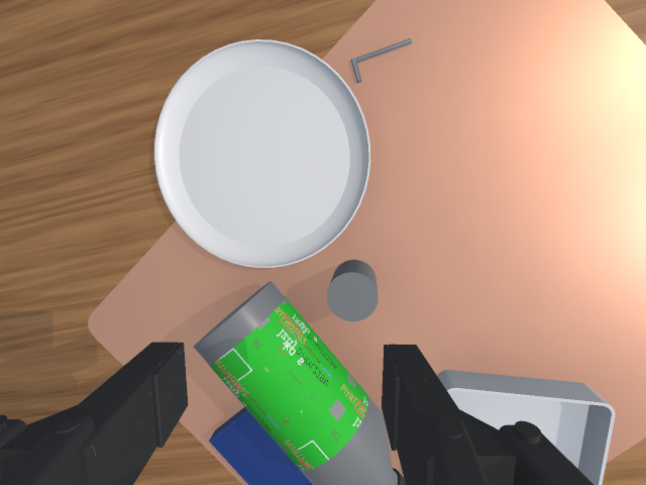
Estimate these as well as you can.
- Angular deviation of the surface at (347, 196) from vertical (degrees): 68°
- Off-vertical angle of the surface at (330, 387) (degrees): 34°
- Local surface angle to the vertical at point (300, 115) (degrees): 90°
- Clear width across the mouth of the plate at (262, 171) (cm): 15.3 centimeters
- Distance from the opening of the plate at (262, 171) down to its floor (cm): 0.9 centimeters
